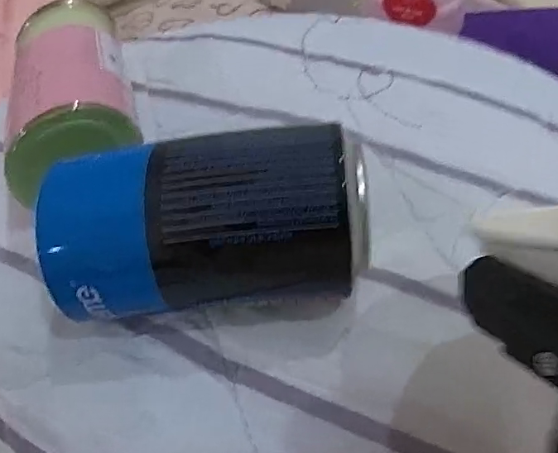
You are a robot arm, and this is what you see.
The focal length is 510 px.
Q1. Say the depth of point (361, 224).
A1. about 16.0 cm

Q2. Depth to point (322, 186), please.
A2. about 15.5 cm

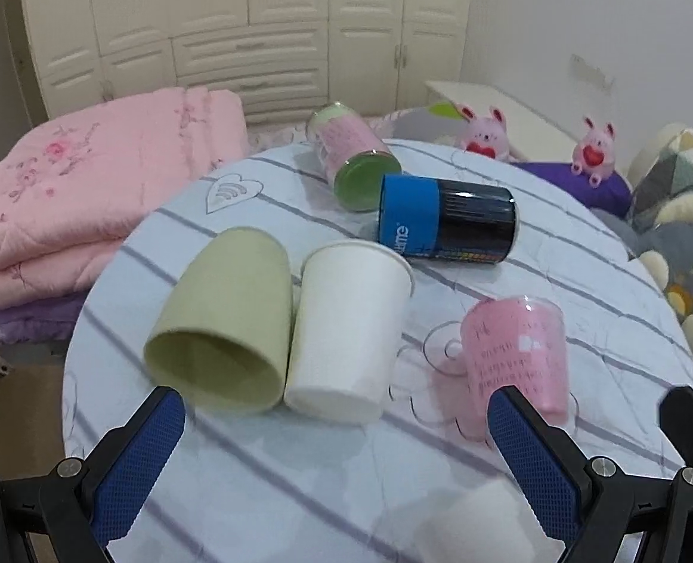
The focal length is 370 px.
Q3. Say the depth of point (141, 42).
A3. about 131.1 cm

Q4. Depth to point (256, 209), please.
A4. about 33.6 cm

